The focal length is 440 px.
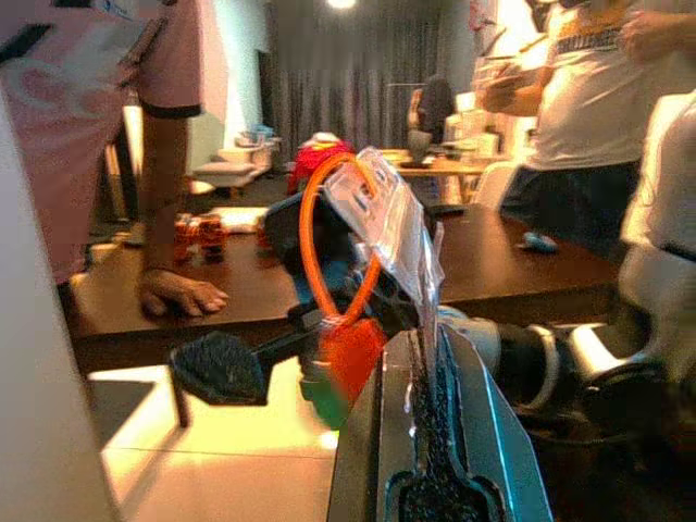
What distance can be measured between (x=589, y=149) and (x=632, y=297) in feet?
2.847

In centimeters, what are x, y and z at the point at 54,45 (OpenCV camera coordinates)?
(-33.7, -24.3, 50.2)

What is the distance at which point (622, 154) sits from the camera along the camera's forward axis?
1010 millimetres

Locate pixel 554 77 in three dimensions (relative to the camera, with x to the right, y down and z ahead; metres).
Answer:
(0.501, -0.447, 1.091)

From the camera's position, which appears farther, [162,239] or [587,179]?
[587,179]

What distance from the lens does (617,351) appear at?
30.4 centimetres

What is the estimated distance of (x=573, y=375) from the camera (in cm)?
31.3

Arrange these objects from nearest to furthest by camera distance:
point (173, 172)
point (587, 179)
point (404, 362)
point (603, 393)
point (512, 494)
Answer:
point (512, 494)
point (404, 362)
point (603, 393)
point (173, 172)
point (587, 179)

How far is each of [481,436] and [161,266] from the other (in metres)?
0.750

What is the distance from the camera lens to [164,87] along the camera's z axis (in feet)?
2.171

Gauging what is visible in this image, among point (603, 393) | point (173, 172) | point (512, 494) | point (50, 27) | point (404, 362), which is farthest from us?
point (173, 172)

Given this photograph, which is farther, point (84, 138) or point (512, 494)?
point (84, 138)

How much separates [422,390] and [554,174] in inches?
45.19

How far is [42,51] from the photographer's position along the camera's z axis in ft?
1.633

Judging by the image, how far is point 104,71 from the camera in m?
0.556

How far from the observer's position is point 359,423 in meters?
0.080

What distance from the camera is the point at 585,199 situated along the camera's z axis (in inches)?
41.45

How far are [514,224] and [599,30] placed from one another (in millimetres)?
469

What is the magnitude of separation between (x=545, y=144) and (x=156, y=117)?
89.5 centimetres

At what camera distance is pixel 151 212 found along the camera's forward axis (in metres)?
0.749

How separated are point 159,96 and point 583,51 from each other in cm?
93.0

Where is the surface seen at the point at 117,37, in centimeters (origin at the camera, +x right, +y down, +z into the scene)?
(-28.9, -27.4, 54.7)

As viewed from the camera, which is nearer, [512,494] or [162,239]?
[512,494]
